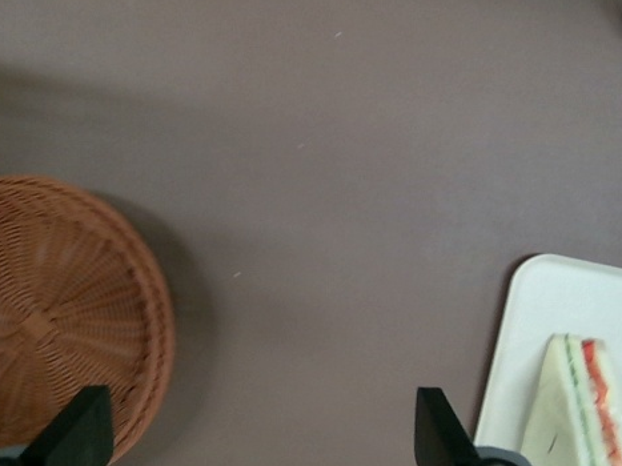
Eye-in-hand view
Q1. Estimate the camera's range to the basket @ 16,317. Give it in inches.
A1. Approximately 20.1 inches.

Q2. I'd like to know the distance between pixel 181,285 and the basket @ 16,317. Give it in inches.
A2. Around 6.6 inches, point to point.

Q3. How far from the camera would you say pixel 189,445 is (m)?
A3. Looks like 0.523 metres.

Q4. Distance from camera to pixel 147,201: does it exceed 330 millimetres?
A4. yes

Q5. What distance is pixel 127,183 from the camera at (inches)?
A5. Close to 20.3 inches.

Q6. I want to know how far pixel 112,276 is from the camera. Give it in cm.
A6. Roughly 50.2 centimetres.

